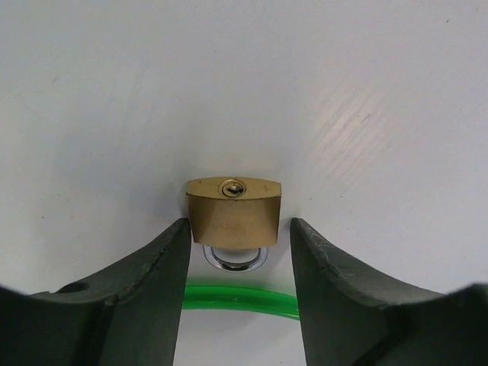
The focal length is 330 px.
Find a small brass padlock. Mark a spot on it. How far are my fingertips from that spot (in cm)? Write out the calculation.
Where the fingertips would meet: pixel (240, 222), depth ≈ 14.9 cm
Small brass padlock: pixel (232, 203), depth ≈ 12.4 cm
Forward = object depth - fingertip depth = 12.4 - 14.9 = -2.5 cm
Right of the fingertips ≈ -0.2 cm
Down from the fingertips ≈ -1.0 cm
Straight-line distance = √(forward² + right² + down²) = √((-2.5)² + (-0.2)² + (-1.0)²) = 2.7 cm
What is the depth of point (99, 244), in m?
0.162
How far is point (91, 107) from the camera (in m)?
0.114
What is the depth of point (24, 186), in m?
0.137
